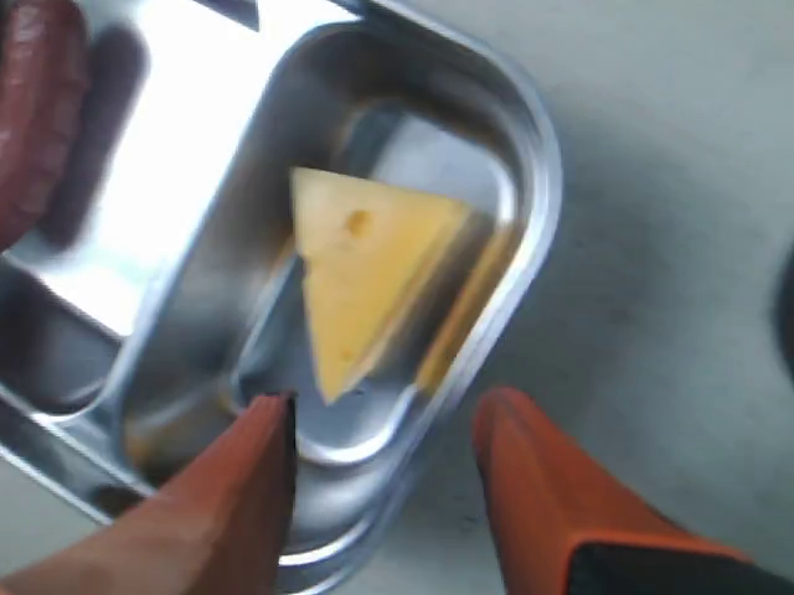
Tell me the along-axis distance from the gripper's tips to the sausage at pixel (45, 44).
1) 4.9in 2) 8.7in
1) 4.9in
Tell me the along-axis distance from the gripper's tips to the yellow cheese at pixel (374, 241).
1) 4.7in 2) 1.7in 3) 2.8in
3) 2.8in
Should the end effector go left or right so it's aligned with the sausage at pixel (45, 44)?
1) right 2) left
2) left
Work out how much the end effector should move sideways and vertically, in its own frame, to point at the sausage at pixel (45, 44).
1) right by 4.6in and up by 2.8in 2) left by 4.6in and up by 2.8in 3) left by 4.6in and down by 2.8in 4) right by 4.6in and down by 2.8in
2) left by 4.6in and up by 2.8in
